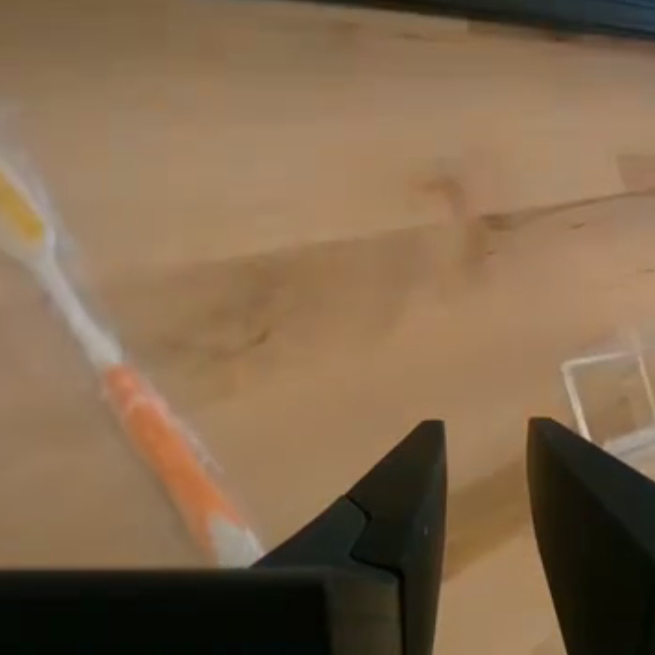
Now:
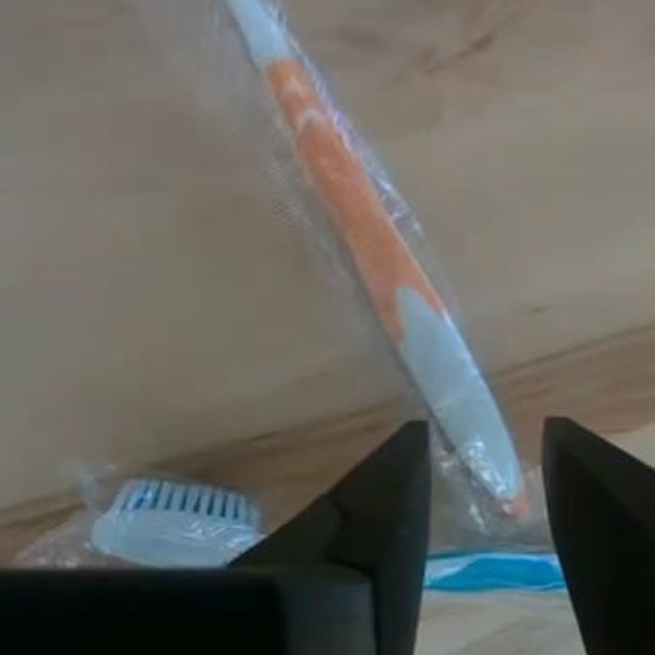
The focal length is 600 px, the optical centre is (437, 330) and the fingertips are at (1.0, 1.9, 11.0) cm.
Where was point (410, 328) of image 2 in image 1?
[221, 545]
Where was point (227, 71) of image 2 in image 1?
[74, 377]
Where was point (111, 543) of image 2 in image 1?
out of view
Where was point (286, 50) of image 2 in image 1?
[119, 359]
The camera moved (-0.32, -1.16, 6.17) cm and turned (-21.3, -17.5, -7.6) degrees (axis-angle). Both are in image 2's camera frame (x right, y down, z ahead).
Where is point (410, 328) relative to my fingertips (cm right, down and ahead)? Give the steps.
Match in image 1: (221, 545)
Lens distortion: small
With the camera's turn undone = (221, 545) rotated by (21.3, 17.5, 7.6) degrees = (411, 292)
Disparity in y = 292 - 328 = -36 px
Pixels from centre = 292 - 330 = -38 px
Depth = (focal length * move down - pixels from centre * move ahead) / disparity = (600 * (-1.16) - (-38) * 6.17) / (-36) = (-696 - (-234.46)) / (-36) = -461.54 / (-36) = 12.8 cm
Right of the camera = (x - centre x) * depth / focal length = (410 - 437) * 12.8 / 600 = -0.6 cm
Down from the camera = (y - centre y) * depth / focal length = (328 - 330) * 12.8 / 600 = 0.0 cm
Offset = (right, down, depth) - fingertips = (-0.6, 0.0, 12.8) - (1.0, 1.9, 11.0) = (-1.6, -1.9, 1.8) cm
Would the fingertips close on that exact spot? no
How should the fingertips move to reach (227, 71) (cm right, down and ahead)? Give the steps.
Match in image 1: (74, 377)
Lens distortion: small
With the camera's turn undone = (74, 377) rotated by (21.3, 17.5, 7.6) degrees = (292, 121)
Disparity in x = 292 - 227 = 65 px
Pixels from centre = 292 - 437 = -145 px
Depth = (focal length * move right - pixels from centre * move ahead) / disparity = (600 * (-0.32) - (-145) * 6.17) / 65 = (-192 - (-894.65)) / 65 = 702.65 / 65 = 10.8 cm
Right of the camera = (x - centre x) * depth / focal length = (227 - 437) * 10.8 / 600 = -3.8 cm
Down from the camera = (y - centre y) * depth / focal length = (71 - 330) * 10.8 / 600 = -4.7 cm
Offset = (right, down, depth) - fingertips = (-3.8, -4.7, 10.8) - (1.0, 1.9, 11.0) = (-4.8, -6.6, -0.2) cm
Would the fingertips close on that exact spot? no
